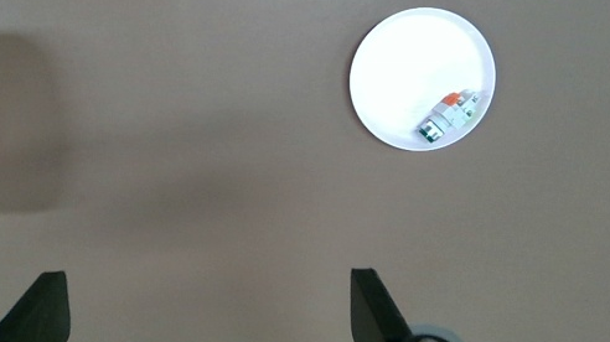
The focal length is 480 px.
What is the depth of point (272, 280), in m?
0.682
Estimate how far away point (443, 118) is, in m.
0.607
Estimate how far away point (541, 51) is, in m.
0.618
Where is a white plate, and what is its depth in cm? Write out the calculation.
Location: (424, 53)
Edges: (350, 79), (495, 79)
Span in pixels = 495 - 350 = 145 px
Real span ≈ 18.6 cm
Depth = focal length * real span / span in pixels = 480 * 18.6 / 145 = 61.6 cm
